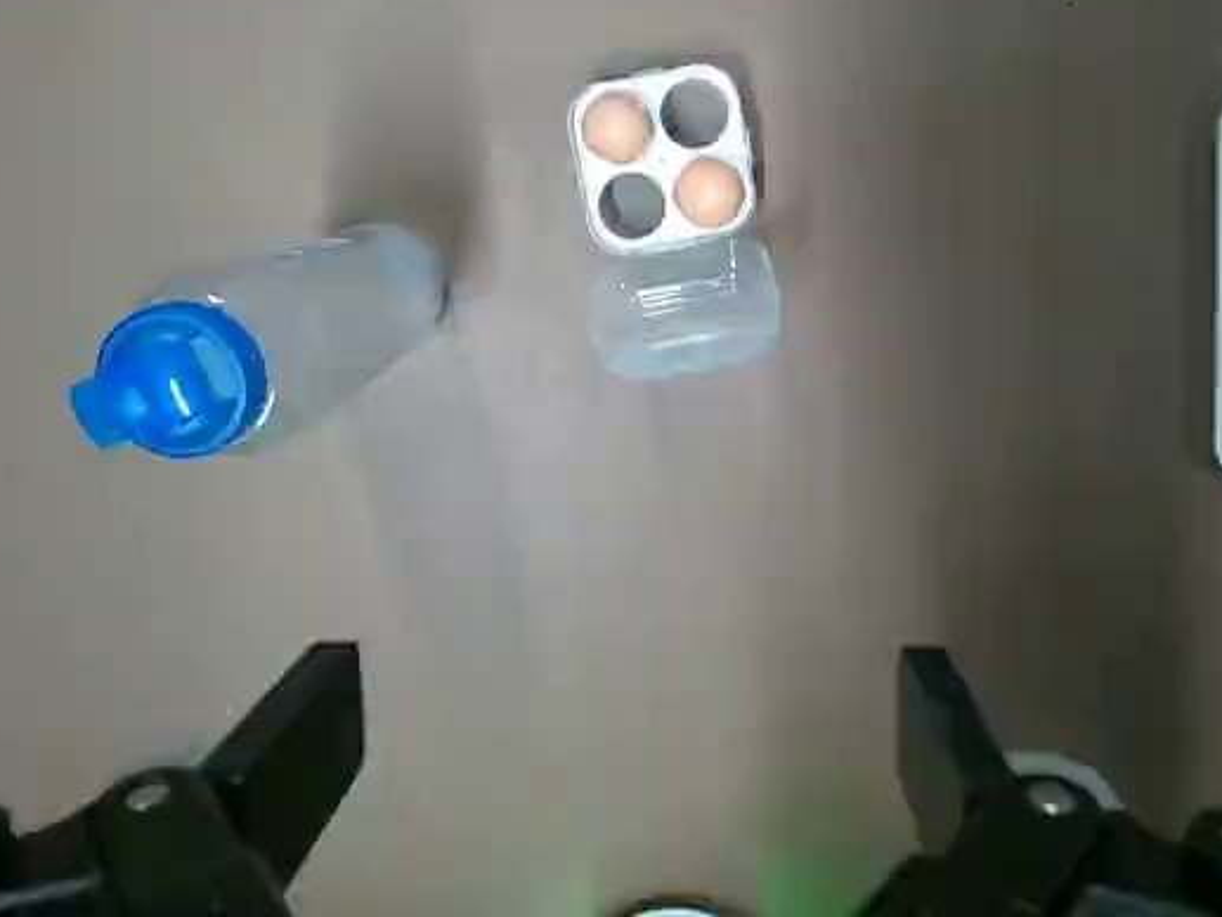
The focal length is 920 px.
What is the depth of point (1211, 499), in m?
0.624
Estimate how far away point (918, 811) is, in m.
0.127
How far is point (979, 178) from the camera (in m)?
0.579
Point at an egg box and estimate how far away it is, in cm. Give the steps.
Pixel: (663, 150)
Edges: (646, 71), (681, 247)
Apparent size = sqrt((681 - 646)^2 + (247 - 71)^2) = 179 px
Real size: about 10.6 cm
Depth = focal length * real size / apparent size = 920 * 10.6 / 179 = 54.5 cm
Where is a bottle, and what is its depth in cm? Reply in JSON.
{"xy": [237, 355], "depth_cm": 36.2}
